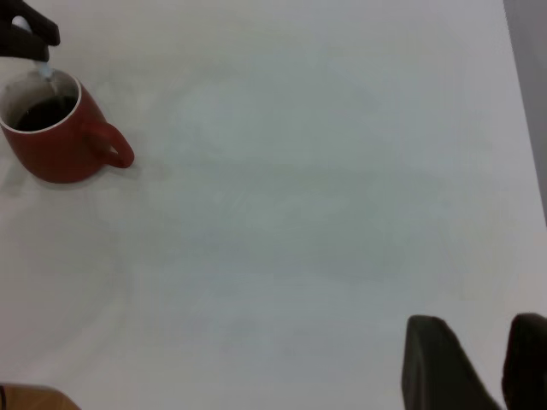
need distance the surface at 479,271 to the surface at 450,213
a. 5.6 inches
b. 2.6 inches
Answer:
b. 2.6 inches
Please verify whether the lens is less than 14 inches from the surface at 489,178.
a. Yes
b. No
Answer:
b. No
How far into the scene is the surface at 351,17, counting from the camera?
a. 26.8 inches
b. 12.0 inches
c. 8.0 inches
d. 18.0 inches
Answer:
a. 26.8 inches
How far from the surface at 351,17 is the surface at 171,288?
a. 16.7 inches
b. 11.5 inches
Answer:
a. 16.7 inches
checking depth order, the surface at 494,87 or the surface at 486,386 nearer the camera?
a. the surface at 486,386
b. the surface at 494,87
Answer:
a. the surface at 486,386
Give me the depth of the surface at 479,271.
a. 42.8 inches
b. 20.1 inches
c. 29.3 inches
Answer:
b. 20.1 inches
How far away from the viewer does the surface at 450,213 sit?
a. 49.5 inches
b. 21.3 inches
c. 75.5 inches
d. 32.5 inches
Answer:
b. 21.3 inches
